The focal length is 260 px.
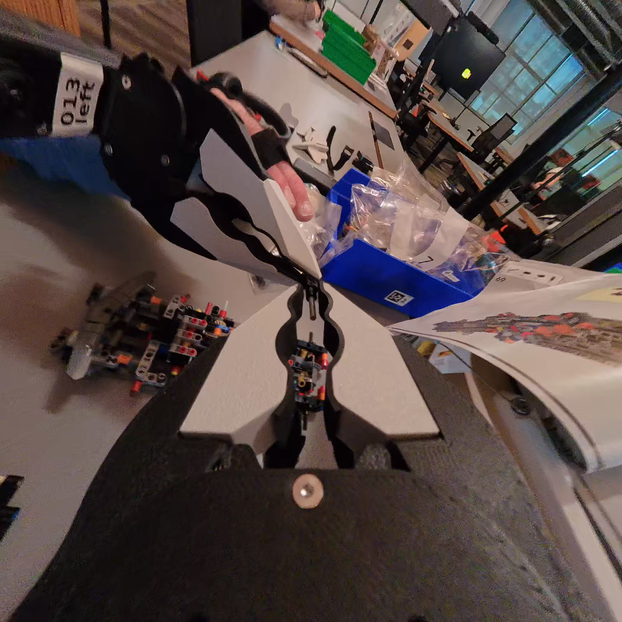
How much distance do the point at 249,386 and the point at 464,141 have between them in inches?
183.78

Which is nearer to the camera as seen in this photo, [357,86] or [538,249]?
[538,249]

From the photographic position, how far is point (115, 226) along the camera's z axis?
1.010 feet

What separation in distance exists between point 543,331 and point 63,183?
0.494 m

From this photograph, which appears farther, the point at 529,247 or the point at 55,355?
the point at 529,247

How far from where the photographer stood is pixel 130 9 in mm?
2424

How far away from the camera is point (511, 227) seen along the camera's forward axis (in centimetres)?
195.1

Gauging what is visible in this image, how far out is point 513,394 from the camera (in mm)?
185

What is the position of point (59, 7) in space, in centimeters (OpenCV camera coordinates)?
(-39.5, -47.7, 41.0)

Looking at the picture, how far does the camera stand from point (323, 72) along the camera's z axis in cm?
123.2

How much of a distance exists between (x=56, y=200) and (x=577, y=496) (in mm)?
512

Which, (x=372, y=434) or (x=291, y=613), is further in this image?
(x=372, y=434)

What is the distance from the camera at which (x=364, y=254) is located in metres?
0.368

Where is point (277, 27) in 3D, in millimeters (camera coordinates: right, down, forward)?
(-158, -1326, 1218)

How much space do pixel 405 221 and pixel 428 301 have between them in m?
0.157

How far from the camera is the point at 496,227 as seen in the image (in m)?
1.931

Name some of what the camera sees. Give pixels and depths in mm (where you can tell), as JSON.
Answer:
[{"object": "short dark axle", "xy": [312, 307]}, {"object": "open instruction booklet", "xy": [538, 336], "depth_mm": 174}, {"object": "blue bin", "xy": [387, 279], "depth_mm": 409}]

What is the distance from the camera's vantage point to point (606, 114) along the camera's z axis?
493.0cm
